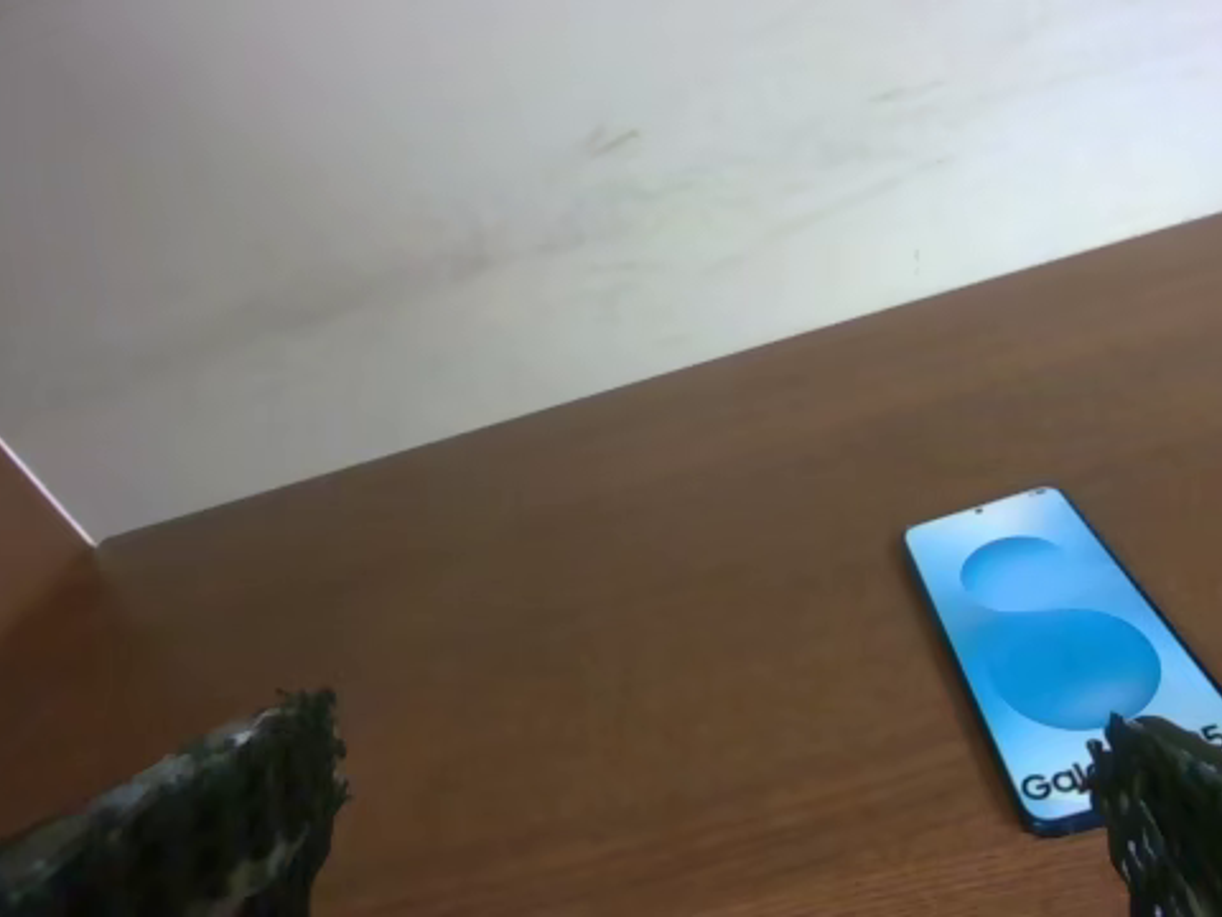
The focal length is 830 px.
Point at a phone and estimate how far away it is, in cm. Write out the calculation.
Location: (1075, 658)
Opposite edges: (974, 697), (1161, 617)
Size in pixels = sqrt((1161 - 974)^2 + (697 - 617)^2) = 203 px
True size: about 7.4 cm
Distance from the camera = focal length * true size / size in pixels = 830 * 7.4 / 203 = 30.3 cm
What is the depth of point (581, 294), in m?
0.601
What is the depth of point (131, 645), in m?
0.517
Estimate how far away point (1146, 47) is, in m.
0.535
